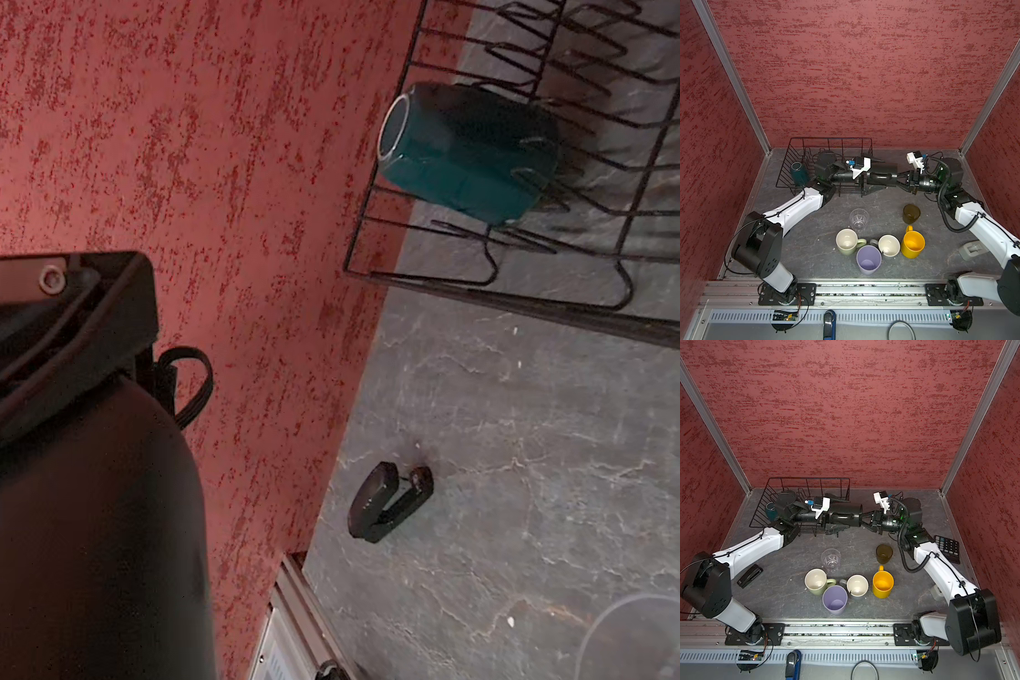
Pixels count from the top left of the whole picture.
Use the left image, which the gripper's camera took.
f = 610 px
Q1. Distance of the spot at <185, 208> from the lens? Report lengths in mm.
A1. Around 725 mm

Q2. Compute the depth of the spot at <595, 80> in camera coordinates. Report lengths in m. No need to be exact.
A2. Around 0.54 m

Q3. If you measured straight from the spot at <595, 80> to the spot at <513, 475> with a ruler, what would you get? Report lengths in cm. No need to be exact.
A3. Around 29 cm

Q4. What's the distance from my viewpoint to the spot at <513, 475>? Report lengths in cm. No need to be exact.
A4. Around 51 cm

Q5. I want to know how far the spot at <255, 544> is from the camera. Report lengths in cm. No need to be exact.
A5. Around 83 cm

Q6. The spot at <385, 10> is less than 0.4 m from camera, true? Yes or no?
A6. No

